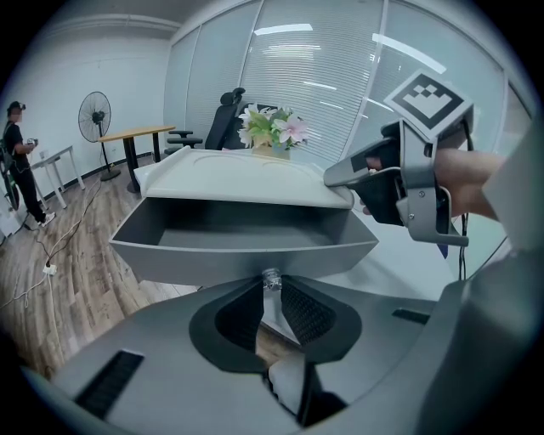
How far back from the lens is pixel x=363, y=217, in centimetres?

28.9 cm

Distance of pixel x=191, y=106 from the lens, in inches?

50.6 in

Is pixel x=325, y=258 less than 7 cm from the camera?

nope

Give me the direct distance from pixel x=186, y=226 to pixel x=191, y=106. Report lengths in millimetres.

2157 mm

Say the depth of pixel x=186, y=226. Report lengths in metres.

0.142 m

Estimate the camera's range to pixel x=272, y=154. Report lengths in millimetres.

331 mm

